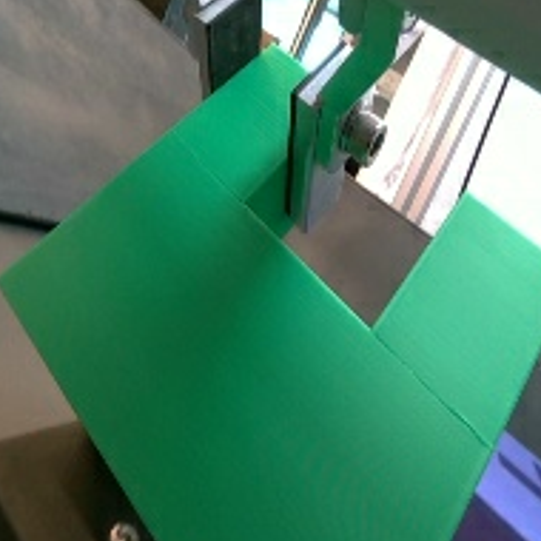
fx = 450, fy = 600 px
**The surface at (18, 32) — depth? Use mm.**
306 millimetres

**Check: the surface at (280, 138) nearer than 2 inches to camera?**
nope

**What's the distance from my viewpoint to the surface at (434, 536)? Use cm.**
8.6 centimetres

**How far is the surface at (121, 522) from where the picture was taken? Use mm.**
149 millimetres

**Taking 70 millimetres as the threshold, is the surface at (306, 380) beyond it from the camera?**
yep

